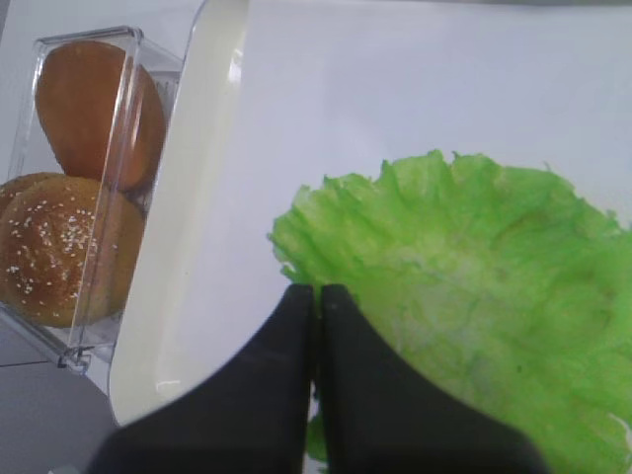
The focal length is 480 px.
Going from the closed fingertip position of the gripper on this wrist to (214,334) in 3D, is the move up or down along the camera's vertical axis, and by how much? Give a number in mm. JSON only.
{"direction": "down", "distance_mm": 37}

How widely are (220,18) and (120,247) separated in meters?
0.143

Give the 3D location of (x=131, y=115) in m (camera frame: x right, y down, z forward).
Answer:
(-0.106, -0.061, 0.276)

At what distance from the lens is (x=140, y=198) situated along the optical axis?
0.292m

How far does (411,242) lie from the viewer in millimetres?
163

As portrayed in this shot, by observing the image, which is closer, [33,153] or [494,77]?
[494,77]

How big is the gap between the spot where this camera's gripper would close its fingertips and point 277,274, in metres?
0.122

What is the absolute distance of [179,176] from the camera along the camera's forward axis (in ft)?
0.921

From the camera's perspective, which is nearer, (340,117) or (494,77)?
(494,77)

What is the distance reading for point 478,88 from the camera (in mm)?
190

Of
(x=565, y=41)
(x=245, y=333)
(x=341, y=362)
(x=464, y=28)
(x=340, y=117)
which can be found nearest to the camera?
(x=341, y=362)

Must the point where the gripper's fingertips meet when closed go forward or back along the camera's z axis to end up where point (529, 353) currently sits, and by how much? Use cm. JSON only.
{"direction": "forward", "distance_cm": 2.4}

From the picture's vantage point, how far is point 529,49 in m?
0.180

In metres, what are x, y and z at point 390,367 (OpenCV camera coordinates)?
(0.012, 0.023, 0.078)

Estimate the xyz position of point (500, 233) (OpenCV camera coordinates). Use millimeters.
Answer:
(60, 4, 159)

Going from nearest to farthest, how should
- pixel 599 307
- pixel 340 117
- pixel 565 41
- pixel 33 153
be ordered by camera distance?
pixel 599 307 < pixel 565 41 < pixel 340 117 < pixel 33 153

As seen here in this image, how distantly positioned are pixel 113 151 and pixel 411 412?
9.82 inches

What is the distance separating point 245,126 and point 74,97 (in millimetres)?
114

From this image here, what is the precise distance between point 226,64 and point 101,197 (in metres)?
0.103

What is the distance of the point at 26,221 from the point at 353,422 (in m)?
0.289

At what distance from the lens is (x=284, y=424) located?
0.192 ft

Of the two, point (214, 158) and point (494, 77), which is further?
point (214, 158)

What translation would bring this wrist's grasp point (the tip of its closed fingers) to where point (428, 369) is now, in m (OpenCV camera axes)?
(0.034, 0.020, 0.027)

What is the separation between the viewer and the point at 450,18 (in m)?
0.200

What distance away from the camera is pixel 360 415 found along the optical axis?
2.42 inches

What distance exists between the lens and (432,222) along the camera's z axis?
6.50 inches

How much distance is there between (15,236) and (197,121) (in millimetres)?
128
